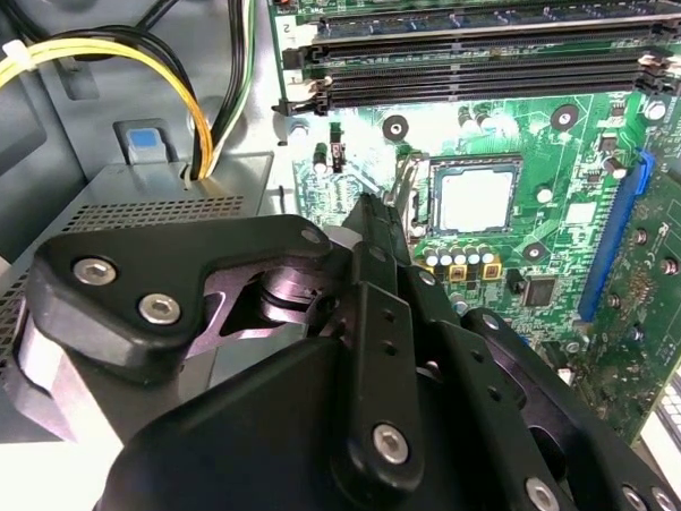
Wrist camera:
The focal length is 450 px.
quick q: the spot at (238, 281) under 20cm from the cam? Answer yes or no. yes
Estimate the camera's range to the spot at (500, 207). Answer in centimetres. 22.0cm
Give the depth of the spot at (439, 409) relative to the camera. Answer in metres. 0.085m
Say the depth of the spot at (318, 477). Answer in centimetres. 6.2cm
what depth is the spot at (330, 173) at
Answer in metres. 0.214m
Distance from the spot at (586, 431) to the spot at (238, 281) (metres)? 0.078m
